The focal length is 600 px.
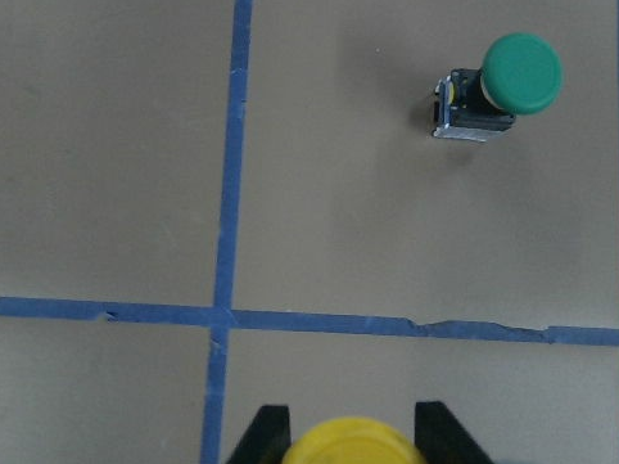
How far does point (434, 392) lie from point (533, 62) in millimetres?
181

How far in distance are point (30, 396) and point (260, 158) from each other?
0.172 meters

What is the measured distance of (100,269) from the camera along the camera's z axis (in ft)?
1.032

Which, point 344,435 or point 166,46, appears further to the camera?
point 166,46

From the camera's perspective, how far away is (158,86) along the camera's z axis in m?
0.325

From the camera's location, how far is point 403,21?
347 mm

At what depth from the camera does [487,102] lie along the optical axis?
0.296 metres

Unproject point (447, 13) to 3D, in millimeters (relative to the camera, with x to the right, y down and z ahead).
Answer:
(82, -129, 351)

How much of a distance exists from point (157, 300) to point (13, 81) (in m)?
0.139

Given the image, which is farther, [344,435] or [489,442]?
[489,442]

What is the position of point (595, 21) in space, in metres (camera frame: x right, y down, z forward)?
(0.175, -0.129, 0.364)

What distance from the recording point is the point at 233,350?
0.321 metres

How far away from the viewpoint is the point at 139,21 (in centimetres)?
32.6

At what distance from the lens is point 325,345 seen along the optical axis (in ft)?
1.076

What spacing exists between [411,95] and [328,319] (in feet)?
0.449

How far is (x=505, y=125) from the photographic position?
31.7cm

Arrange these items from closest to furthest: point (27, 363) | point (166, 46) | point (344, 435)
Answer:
point (344, 435), point (27, 363), point (166, 46)

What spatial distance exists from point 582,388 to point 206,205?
0.239 metres

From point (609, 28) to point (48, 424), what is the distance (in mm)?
393

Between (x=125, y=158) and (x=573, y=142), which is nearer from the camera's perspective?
(x=125, y=158)

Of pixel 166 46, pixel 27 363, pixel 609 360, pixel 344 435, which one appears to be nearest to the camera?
pixel 344 435

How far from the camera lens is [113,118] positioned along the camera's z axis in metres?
0.321

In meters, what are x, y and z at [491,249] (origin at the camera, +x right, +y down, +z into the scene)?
(0.105, 0.010, 0.345)
